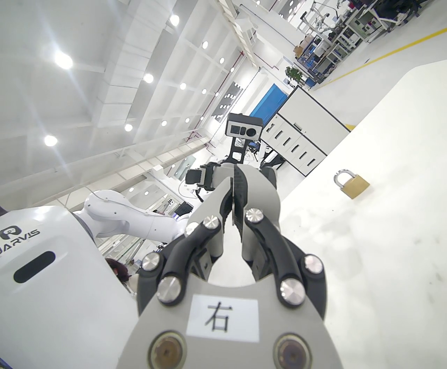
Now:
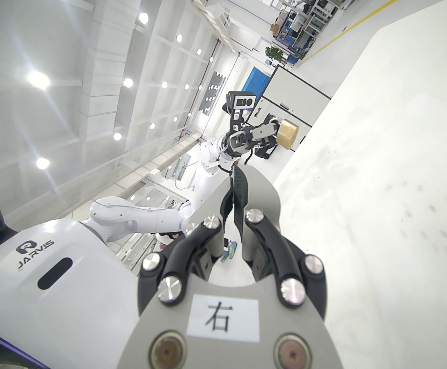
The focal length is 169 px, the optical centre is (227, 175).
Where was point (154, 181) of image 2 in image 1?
[156, 177]
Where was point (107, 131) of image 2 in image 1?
[119, 121]
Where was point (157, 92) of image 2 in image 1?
[174, 91]
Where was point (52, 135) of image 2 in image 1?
[65, 115]
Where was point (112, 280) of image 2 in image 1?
[94, 282]
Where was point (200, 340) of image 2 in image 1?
on the gripper
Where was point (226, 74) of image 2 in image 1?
[243, 86]
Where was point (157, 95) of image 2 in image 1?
[174, 95]
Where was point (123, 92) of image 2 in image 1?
[142, 86]
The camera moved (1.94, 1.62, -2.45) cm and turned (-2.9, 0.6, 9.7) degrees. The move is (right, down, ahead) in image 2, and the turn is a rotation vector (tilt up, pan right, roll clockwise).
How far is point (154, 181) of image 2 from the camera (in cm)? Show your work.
In image 1: (156, 177)
Lens distortion: small
With the camera's turn undone = (156, 177) rotated by (2.9, -0.6, -9.7) degrees = (155, 181)
Shift in x = 155 - 154 = 1 px, too small to triangulate
Depth by eye ~ 600.1 cm
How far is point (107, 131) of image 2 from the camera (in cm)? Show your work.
In image 1: (119, 121)
Lens distortion: too large to triangulate
Depth by eye ~ 422.0 cm
